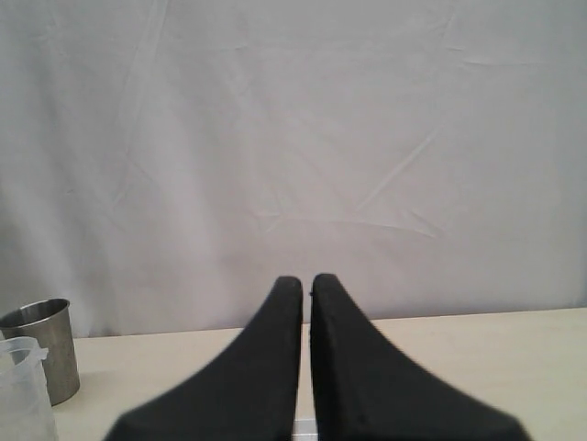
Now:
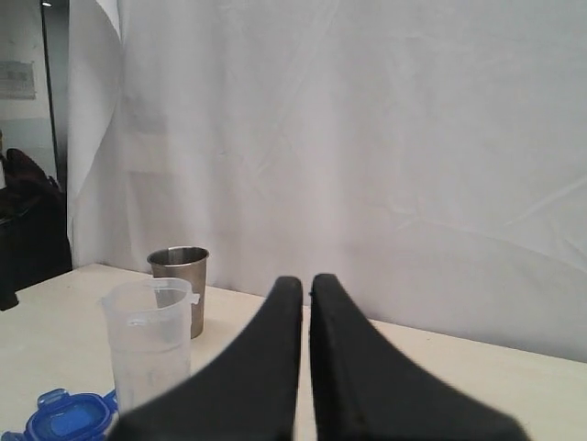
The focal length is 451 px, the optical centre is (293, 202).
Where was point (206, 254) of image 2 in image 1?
[66, 303]
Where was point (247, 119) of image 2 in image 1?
[90, 152]
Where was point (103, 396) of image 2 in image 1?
out of view
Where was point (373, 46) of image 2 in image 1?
[205, 60]
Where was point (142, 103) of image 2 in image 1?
out of view
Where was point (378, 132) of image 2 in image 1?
[228, 143]
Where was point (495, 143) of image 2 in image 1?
[334, 136]
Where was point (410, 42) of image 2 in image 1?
[239, 53]
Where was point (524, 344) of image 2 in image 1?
[397, 312]
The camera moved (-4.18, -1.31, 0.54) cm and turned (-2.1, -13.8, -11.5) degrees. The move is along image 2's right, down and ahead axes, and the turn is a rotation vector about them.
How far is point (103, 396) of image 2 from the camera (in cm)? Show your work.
In image 1: out of view, so can't triangulate
Estimated depth ≈ 55.3 cm
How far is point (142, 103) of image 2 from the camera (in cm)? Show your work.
In image 1: out of view, so can't triangulate
Estimated depth ≈ 88.4 cm
